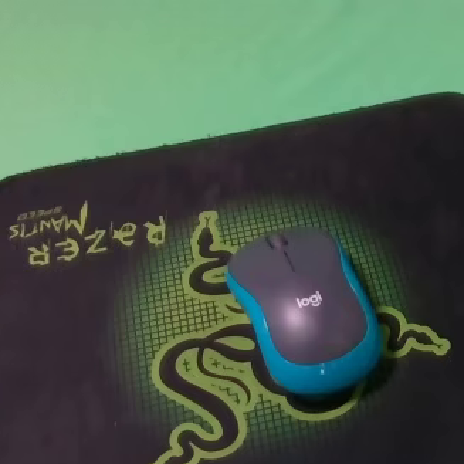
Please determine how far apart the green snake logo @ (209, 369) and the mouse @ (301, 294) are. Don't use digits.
Six centimetres
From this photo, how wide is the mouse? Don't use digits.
Five centimetres
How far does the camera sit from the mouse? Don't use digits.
Thirty-seven centimetres
